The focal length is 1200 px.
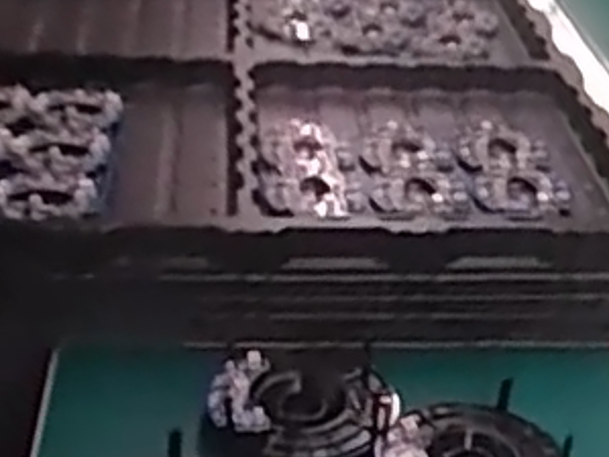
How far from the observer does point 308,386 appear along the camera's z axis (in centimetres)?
67.7

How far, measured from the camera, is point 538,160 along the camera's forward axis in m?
0.846

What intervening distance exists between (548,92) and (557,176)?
5.75 inches

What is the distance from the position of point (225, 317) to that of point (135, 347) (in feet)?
0.183

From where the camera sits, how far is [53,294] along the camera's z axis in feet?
2.353

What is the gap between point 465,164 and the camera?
83.5 centimetres

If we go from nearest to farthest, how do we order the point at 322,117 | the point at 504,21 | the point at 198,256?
the point at 198,256
the point at 322,117
the point at 504,21

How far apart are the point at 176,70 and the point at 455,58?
0.269 m

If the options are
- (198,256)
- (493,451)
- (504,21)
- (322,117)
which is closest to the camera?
(493,451)

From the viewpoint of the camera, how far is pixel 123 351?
2.337ft

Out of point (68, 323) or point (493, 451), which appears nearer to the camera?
point (493, 451)

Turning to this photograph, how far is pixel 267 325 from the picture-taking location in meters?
0.729

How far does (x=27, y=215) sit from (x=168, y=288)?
10.9 cm

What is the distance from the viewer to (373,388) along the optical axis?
0.680m

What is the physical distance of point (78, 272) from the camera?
709mm

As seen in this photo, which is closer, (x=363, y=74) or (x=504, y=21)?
(x=363, y=74)

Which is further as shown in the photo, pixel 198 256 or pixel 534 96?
pixel 534 96

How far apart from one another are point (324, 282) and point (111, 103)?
0.830 ft

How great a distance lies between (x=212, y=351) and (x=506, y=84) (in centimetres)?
36.4

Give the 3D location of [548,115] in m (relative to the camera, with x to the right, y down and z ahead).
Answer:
(0.188, -0.087, 0.918)

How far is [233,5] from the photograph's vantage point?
1147 mm

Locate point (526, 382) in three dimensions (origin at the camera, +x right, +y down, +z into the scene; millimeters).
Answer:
(140, 97, 750)

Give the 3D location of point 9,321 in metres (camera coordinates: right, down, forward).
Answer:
(-0.174, 0.055, 0.722)
